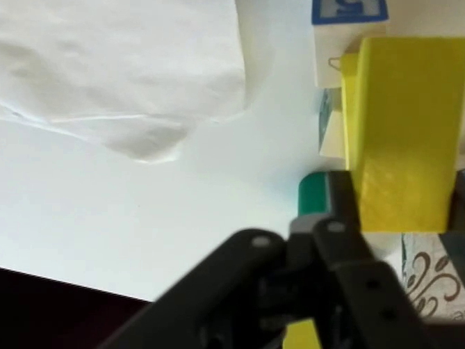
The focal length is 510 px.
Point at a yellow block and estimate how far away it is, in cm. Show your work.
Position in the image: (406, 78)
Endpoints: (404, 231), (406, 37)
Apparent size = √((406 − 404)² + (231 − 37)²) = 194 px
Physical size ≈ 5.8 cm
Depth = focal length × physical size ÷ apparent size = 510 × 5.8 ÷ 194 = 15.2 cm
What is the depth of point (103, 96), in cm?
25.1
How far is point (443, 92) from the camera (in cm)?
14.3
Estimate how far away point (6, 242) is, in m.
0.349
